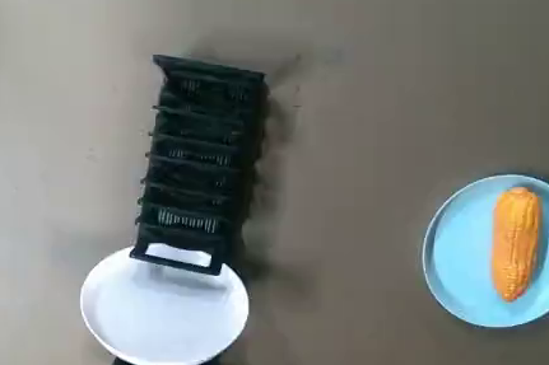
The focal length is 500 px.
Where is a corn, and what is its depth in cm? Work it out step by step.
Location: (515, 239)
Endpoints: (511, 301), (519, 188)
Span in the image = sqrt((519 - 511)^2 + (301 - 188)^2) = 113 px
Real span: about 13.6 cm
Depth = focal length * real span / span in the image = 500 * 13.6 / 113 = 60.2 cm
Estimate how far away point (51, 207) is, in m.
0.644
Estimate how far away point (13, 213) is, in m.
0.650
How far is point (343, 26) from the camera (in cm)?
57.3
